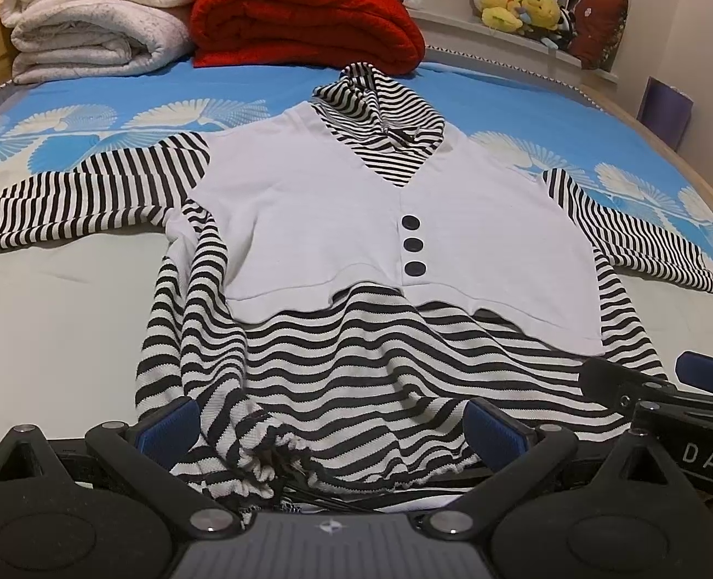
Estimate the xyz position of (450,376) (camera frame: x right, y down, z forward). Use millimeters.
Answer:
(68, 62, 281)

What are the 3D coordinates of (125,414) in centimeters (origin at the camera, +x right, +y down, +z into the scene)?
(-16.5, 8.9, 24.6)

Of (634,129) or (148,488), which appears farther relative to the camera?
(634,129)

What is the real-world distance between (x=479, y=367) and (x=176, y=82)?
0.859 meters

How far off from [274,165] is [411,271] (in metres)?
0.244

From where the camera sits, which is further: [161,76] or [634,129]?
[634,129]

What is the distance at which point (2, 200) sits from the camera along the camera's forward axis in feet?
1.206

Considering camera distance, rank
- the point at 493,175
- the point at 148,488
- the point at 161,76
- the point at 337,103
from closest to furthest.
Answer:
the point at 148,488, the point at 493,175, the point at 337,103, the point at 161,76

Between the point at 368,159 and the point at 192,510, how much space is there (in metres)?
0.522

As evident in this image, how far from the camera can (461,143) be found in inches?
24.01

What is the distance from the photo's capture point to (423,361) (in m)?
0.284

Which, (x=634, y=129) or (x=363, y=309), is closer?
(x=363, y=309)

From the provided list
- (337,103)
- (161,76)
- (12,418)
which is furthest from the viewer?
(161,76)

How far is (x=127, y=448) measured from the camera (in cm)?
7.6

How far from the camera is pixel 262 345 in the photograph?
0.292m

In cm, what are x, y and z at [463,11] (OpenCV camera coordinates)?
(45.2, -113.4, 132.4)

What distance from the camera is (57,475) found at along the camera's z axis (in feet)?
0.194

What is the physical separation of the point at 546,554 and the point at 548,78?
1.766m

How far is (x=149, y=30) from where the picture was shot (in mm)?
747

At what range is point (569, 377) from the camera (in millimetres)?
311

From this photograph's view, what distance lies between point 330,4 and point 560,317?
86.4 cm

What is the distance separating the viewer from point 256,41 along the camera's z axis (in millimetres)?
858

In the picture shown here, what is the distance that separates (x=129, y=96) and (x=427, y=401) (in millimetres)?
841
